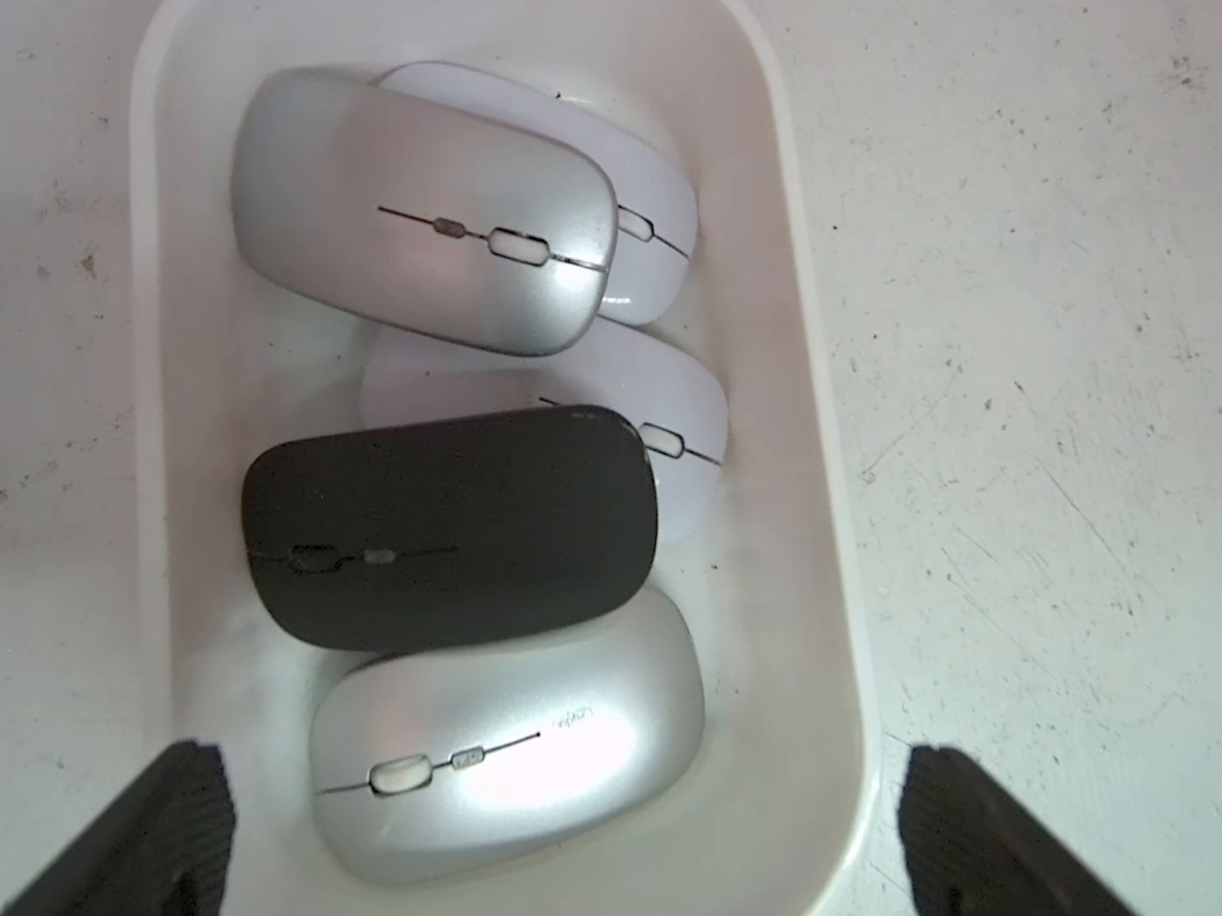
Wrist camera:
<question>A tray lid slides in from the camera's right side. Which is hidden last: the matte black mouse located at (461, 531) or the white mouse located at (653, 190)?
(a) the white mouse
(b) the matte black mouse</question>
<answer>(b)</answer>
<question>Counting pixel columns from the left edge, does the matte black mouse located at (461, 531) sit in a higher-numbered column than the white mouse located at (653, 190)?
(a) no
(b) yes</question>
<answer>(a)</answer>
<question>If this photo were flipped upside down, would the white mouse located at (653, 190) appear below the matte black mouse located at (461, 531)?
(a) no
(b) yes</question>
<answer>(b)</answer>
